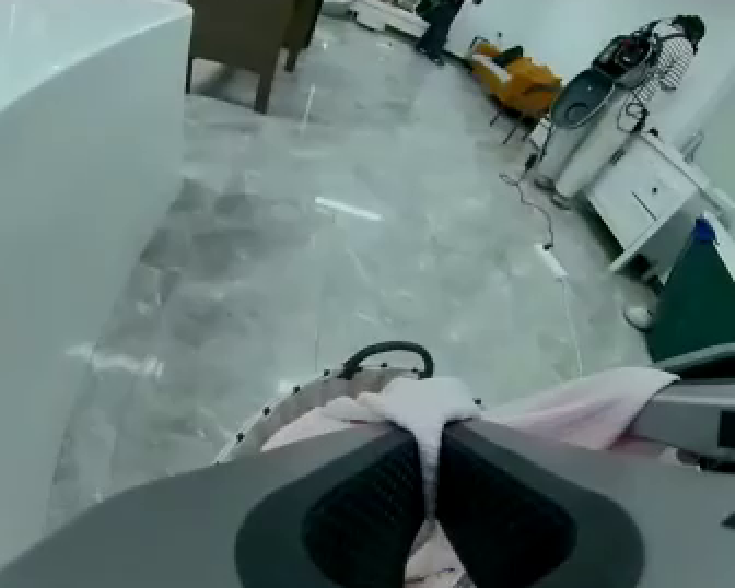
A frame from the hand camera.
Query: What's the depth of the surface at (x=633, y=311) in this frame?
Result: The depth is 57.9 inches.
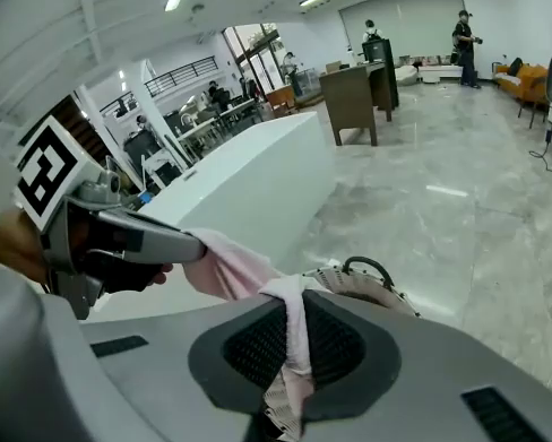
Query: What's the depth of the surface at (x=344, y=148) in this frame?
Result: The depth is 62.3 inches.
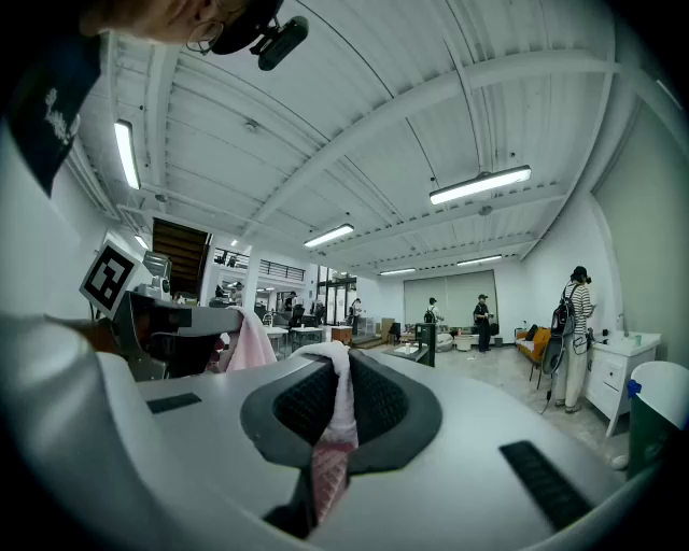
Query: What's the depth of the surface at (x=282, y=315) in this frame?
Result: The depth is 179.6 inches.
